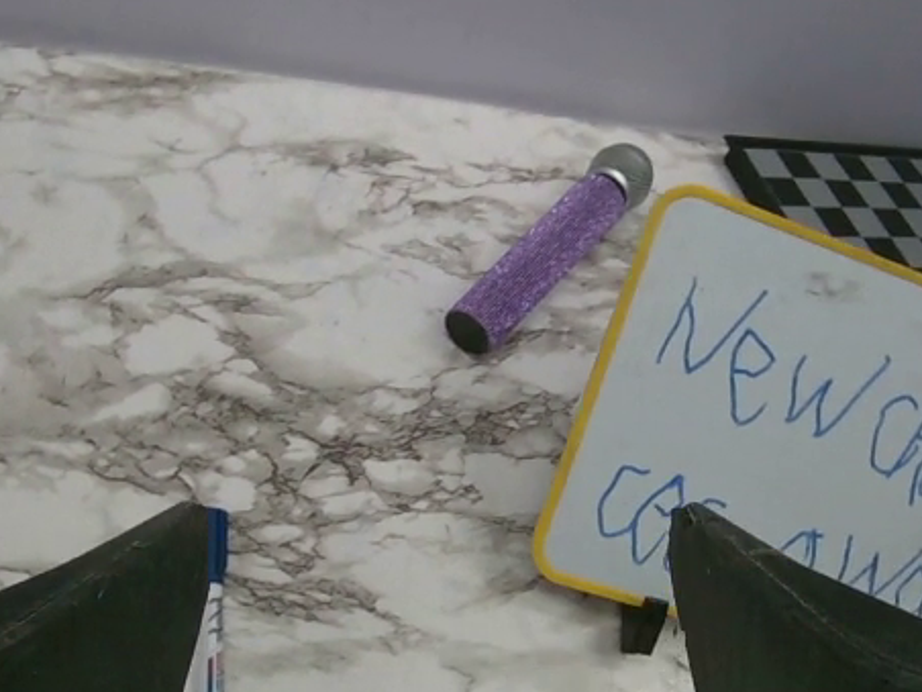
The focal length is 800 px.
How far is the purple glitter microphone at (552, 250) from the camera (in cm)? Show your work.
Real size: about 3.7 cm
Edges: (530, 229), (569, 267)
Size in pixels = sqrt((569 - 530)^2 + (267 - 229)^2) = 54 px
Depth = focal length * real size / size in pixels = 800 * 3.7 / 54 = 54.8 cm
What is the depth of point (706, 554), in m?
0.13
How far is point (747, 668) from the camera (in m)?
0.11
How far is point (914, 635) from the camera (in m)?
0.09
